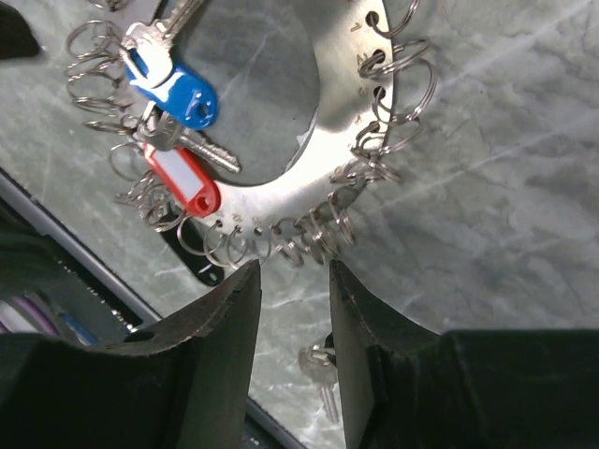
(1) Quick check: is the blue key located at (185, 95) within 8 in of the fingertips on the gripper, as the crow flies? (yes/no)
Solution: yes
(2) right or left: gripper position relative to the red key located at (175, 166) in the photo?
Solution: right
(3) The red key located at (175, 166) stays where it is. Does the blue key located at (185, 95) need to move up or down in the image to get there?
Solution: down
